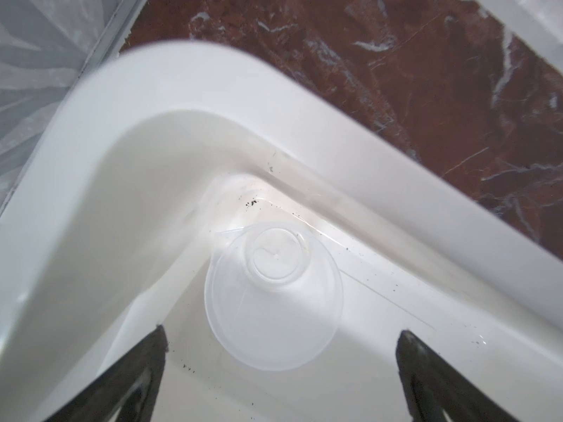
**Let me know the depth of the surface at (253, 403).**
Approximately 23.7 cm.

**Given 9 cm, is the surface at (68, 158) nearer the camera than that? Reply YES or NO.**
YES.

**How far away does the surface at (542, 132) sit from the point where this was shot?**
Approximately 22.3 cm.

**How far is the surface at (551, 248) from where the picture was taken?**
Approximately 23.2 cm.

